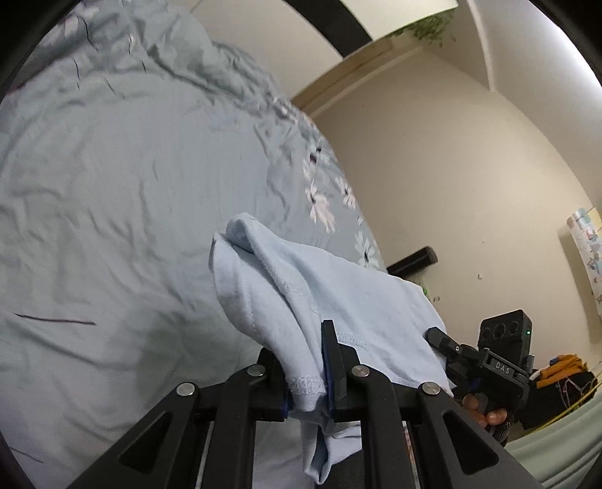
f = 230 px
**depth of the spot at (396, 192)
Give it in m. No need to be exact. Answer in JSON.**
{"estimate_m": 2.09}

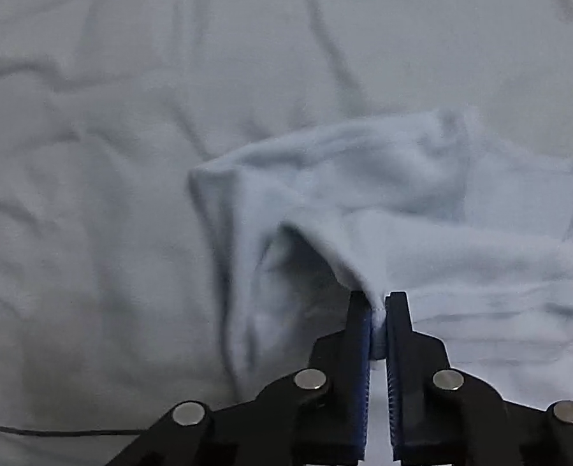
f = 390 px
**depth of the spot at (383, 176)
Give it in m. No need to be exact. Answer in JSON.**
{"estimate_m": 0.17}

